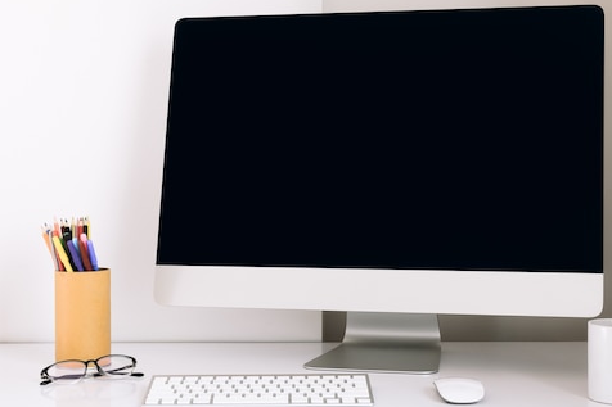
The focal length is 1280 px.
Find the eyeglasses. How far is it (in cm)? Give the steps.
Location: (90, 369)
Edge pixels: (41, 374), (135, 365)
Span in pixels = √((135 - 41)² + (374 - 365)²) = 94 px
True span ≈ 12.7 cm
Depth = focal length × true span / span in pixels = 1280 × 12.7 / 94 = 172.9 cm
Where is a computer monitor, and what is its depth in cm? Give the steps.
Location: (386, 168)
Edge pixels: (162, 184), (602, 161)
Span in pixels = √((602 - 162)² + (184 - 161)²) = 441 px
True span ≈ 59.4 cm
Depth = focal length × true span / span in pixels = 1280 × 59.4 / 441 = 172.4 cm
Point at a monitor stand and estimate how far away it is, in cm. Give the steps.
Location: (386, 344)
Edge pixels: (304, 365), (440, 338)
Span in pixels = √((440 - 304)² + (365 - 338)²) = 139 px
True span ≈ 19.8 cm
Depth = focal length × true span / span in pixels = 1280 × 19.8 / 139 = 182.3 cm
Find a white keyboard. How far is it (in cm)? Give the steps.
Location: (260, 392)
Edge pixels: (147, 394), (368, 389)
Span in pixels = √((368 - 147)² + (394 - 389)²) = 221 px
True span ≈ 27.1 cm
Depth = focal length × true span / span in pixels = 1280 × 27.1 / 221 = 157.0 cm
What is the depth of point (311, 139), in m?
1.74
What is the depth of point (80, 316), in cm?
174.3
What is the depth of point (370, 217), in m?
1.72
